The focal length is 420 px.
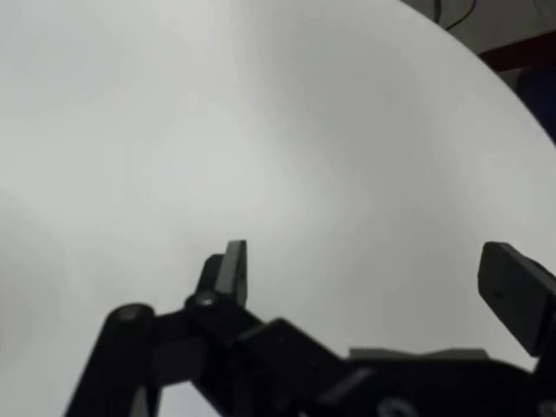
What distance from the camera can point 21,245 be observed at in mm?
394

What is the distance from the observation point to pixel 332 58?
1.283ft

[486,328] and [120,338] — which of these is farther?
[486,328]

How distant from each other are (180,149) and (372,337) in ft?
0.832

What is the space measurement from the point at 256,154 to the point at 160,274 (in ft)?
0.470

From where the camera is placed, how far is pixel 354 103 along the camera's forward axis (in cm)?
39.4

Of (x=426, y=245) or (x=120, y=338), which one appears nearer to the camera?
(x=120, y=338)

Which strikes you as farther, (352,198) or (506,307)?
(352,198)

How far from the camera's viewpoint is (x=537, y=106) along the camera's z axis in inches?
41.88

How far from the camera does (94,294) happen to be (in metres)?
0.398

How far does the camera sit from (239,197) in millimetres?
396

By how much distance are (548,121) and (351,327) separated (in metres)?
0.911

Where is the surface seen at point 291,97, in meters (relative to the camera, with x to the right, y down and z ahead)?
(0.012, -0.102, 0.392)

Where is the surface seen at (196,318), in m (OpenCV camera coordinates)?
(-0.021, 0.028, 0.109)

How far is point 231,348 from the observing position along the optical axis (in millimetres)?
97

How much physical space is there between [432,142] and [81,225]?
33.5 centimetres

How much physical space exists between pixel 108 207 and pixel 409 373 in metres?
0.356

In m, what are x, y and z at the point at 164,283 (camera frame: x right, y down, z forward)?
(-0.106, 0.070, 0.398)

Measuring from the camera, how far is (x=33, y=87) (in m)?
0.385

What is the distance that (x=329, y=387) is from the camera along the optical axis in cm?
7.9

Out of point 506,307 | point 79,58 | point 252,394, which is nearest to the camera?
point 252,394

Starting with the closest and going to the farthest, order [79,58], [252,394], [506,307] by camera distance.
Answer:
[252,394], [506,307], [79,58]

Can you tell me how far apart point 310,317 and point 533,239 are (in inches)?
8.99
